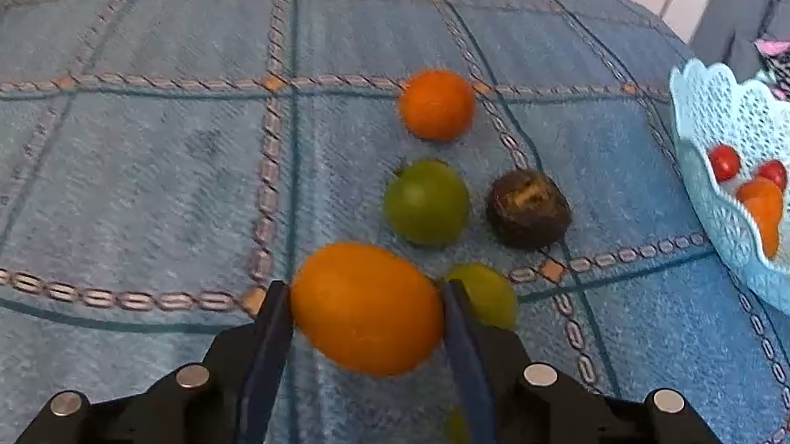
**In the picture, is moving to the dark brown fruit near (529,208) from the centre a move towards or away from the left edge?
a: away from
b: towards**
a

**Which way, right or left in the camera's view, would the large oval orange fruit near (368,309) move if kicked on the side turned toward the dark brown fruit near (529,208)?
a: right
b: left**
b

